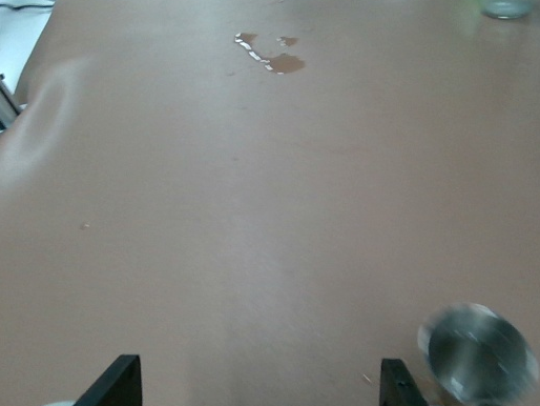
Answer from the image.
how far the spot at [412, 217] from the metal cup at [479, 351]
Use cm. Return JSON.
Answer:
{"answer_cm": 19}
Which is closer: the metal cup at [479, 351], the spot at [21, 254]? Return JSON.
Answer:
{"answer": "metal cup at [479, 351]"}
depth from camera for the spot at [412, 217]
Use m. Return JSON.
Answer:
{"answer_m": 0.39}
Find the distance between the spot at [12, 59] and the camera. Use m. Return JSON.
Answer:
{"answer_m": 0.78}
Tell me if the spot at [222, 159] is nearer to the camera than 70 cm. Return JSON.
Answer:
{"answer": true}
